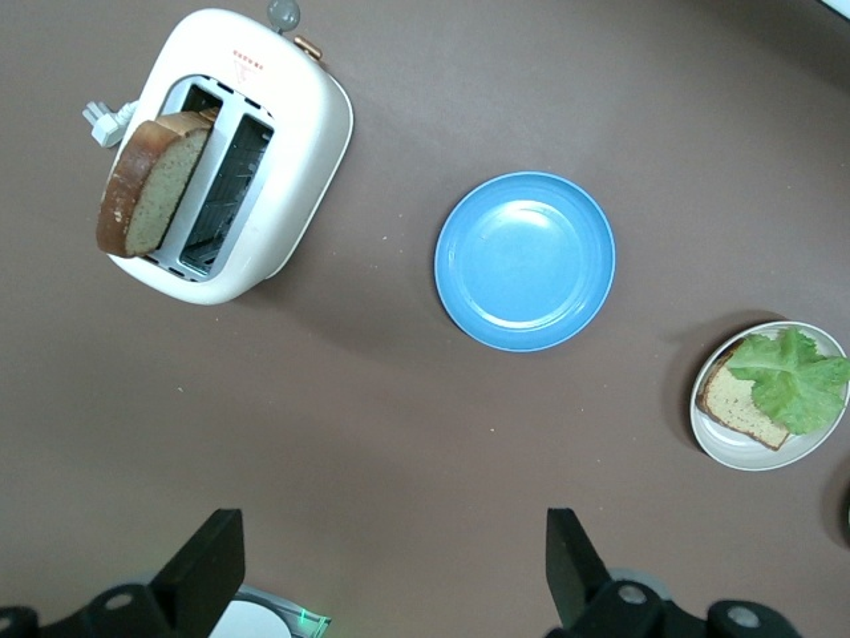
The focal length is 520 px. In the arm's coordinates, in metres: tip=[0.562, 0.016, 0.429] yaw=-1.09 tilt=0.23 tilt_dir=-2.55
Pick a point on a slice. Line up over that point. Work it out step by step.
Slice: at (161, 156)
Spot straight below the gripper: (408, 261)
Error right in the image ~ -0.152 m
Error up in the image ~ 0.117 m
Image right, in the arm's axes = (cos(yaw), sin(yaw)) = (cos(-1.09), sin(-1.09)) = (0.462, -0.887)
Image up, in the arm's axes = (-sin(yaw), cos(yaw)) = (0.887, 0.462)
Move = error right * image right + error up * image up = -0.152 * (0.462, -0.887) + 0.117 * (0.887, 0.462) = (0.034, 0.189) m
New position = tip + move = (0.562, 0.016) + (0.034, 0.189) = (0.596, 0.205) m
Distance to move = sqrt(0.034**2 + 0.189**2) = 0.192 m
Already lined up (within 0.02 m)? 0.192 >= 0.02, so no
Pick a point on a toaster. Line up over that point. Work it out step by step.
Toaster: at (275, 146)
Spot straight below the gripper: (408, 261)
Error right in the image ~ -0.095 m
Error up in the image ~ 0.122 m
Image right, in the arm's axes = (cos(yaw), sin(yaw)) = (cos(-1.09), sin(-1.09)) = (0.462, -0.887)
Image up, in the arm's axes = (-sin(yaw), cos(yaw)) = (0.887, 0.462)
Move = error right * image right + error up * image up = -0.095 * (0.462, -0.887) + 0.122 * (0.887, 0.462) = (0.064, 0.141) m
New position = tip + move = (0.562, 0.016) + (0.064, 0.141) = (0.626, 0.157) m
Distance to move = sqrt(0.064**2 + 0.141**2) = 0.155 m
Already lined up (within 0.02 m)? 0.155 >= 0.02, so no
